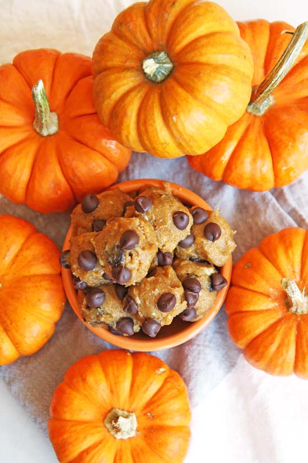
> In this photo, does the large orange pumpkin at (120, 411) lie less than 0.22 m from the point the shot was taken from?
No
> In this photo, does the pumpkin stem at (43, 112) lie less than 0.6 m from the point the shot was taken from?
Yes
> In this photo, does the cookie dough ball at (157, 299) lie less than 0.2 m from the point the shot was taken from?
No
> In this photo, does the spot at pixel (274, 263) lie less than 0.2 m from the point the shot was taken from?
No
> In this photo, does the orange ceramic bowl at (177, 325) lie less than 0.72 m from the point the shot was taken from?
Yes
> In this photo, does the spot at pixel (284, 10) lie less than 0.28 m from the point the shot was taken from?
No
